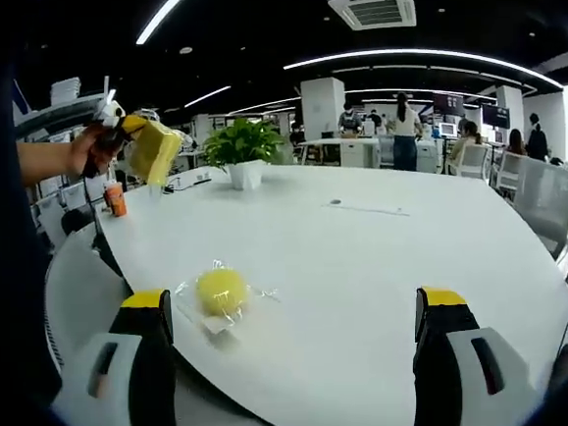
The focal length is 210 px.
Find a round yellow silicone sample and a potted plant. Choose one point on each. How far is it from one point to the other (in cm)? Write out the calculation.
Round yellow silicone sample: at (221, 289), depth ~ 26.5 cm
Potted plant: at (245, 143), depth ~ 82.8 cm
Difference in the image plane ~ 37.9 cm
Depth difference = 82.8 - 26.5 = 56.3 cm
Straight-line distance = sqrt(difference in the image plane**2 + depth difference**2) = sqrt(37.9**2 + 56.3**2) = 67.9 cm
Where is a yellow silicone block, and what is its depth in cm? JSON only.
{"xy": [158, 143], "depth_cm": 23.7}
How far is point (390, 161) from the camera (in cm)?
279.5
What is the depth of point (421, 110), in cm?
515.6
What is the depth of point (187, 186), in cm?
111.5
